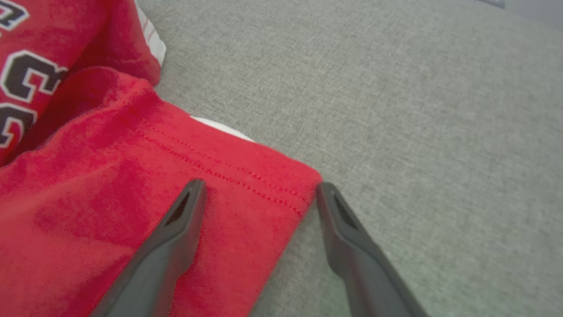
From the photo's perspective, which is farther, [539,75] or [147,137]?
[539,75]

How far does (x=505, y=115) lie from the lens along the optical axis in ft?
0.444

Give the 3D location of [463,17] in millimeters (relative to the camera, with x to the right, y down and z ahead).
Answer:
(113, -88, 183)

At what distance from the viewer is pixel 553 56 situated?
16.7 centimetres

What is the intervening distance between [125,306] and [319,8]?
7.24 inches

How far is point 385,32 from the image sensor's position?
16.7 centimetres

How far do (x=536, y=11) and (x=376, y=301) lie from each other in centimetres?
52.0

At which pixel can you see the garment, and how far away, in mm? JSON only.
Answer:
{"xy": [39, 245], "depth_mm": 84}

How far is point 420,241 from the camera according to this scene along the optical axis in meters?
0.102

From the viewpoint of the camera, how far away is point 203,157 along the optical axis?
116mm

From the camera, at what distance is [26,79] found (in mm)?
89

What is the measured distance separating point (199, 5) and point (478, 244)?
19.1cm

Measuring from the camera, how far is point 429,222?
106 millimetres

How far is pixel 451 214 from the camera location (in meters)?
0.108

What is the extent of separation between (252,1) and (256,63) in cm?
6.1

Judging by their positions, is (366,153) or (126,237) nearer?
(126,237)

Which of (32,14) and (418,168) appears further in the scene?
(418,168)

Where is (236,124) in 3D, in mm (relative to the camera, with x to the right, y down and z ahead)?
(-20, -15, 126)
